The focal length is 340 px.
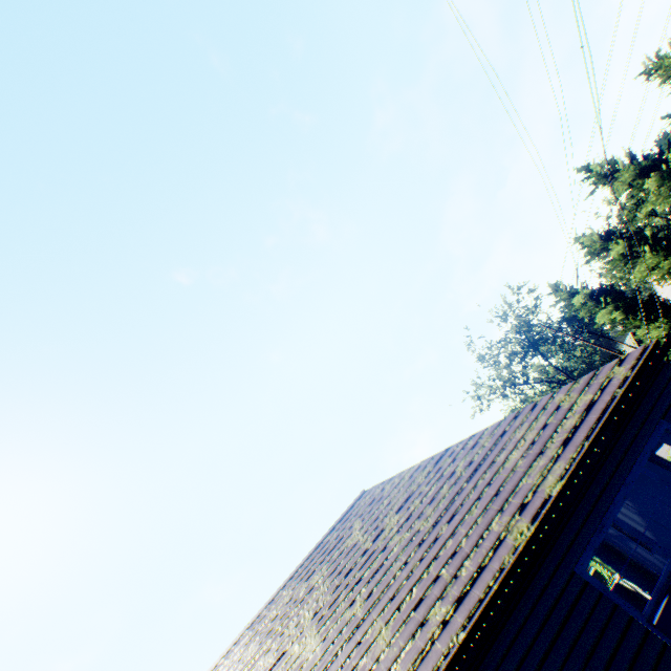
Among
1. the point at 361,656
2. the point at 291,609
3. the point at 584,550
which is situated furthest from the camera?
the point at 291,609

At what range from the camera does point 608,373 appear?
20.9 ft

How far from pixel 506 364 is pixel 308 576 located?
40968 mm

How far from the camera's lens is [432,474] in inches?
334

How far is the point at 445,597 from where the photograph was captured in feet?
16.9

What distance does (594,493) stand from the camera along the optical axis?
5156 millimetres

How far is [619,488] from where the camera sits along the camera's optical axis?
16.8ft

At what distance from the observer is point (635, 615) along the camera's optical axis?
4227 mm

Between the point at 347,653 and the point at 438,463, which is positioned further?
the point at 438,463

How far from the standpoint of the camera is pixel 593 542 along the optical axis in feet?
15.7

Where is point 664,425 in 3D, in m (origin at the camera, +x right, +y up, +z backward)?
(5.33, -1.45, -5.44)

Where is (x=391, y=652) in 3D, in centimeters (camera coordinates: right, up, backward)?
(85, -481, -509)

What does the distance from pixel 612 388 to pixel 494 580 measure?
3874mm

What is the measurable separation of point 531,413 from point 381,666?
5327 millimetres

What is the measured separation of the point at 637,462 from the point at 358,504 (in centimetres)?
749

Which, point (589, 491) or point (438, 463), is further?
point (438, 463)

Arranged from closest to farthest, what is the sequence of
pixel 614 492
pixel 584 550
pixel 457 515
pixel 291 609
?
1. pixel 584 550
2. pixel 614 492
3. pixel 457 515
4. pixel 291 609

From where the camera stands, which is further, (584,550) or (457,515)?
(457,515)

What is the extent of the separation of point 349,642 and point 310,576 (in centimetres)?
353

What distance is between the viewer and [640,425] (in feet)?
18.2

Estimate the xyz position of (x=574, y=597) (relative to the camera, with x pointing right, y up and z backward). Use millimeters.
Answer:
(3208, -3518, -4512)

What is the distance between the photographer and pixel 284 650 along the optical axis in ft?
24.0

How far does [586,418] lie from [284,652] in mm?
7823
